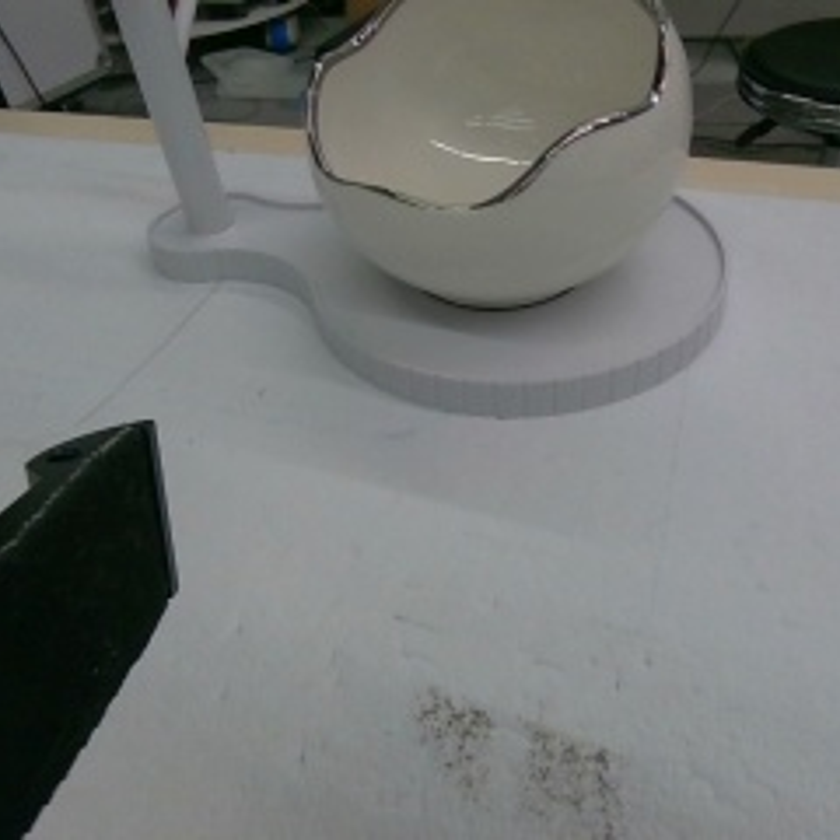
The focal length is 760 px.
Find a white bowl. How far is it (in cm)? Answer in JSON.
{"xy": [502, 106], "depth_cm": 31.4}
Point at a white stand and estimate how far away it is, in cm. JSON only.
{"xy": [558, 358], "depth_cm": 26.4}
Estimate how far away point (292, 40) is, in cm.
280.3
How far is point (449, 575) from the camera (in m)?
0.216
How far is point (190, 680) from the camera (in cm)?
19.8
